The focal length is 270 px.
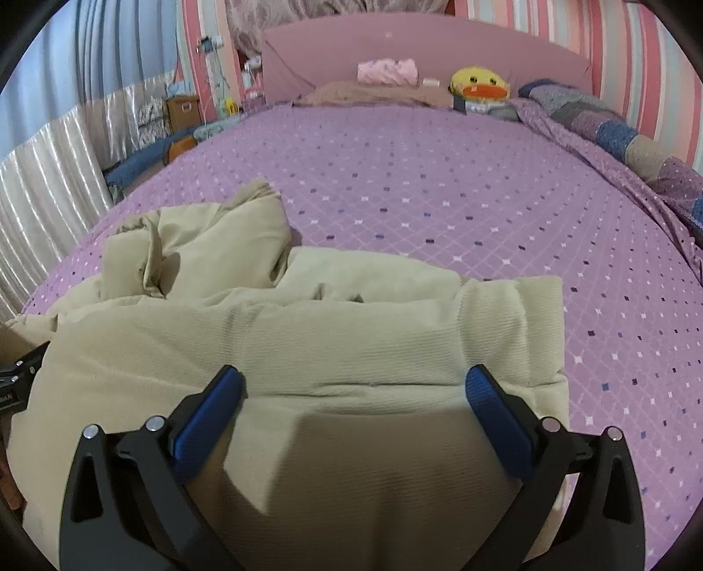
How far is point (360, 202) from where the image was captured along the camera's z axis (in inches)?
12.88

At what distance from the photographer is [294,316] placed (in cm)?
13.1

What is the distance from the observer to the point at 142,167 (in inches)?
42.64

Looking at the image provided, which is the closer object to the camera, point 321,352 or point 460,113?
point 321,352

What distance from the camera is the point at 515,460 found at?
2.38 inches

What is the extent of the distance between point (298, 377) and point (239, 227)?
0.137 meters

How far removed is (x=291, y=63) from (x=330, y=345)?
167.0 centimetres

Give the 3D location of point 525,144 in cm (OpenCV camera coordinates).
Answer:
(48.4, -40.4, 56.8)

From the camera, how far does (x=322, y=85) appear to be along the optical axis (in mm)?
1175

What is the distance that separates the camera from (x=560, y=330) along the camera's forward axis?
10.8 centimetres

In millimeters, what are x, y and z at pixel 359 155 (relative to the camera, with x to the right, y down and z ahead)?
(13, -245, 456)

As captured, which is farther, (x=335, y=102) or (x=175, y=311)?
(x=335, y=102)

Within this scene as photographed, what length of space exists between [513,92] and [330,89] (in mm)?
946

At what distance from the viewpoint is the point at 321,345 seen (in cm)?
12.4

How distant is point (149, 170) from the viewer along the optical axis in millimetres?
1160

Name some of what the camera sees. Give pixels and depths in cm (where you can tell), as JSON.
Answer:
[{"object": "purple diamond-print bedspread", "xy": [439, 184], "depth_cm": 35.5}, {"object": "beige jacket", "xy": [351, 325]}]

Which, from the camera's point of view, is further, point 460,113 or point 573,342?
point 460,113

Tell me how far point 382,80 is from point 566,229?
3.854 ft
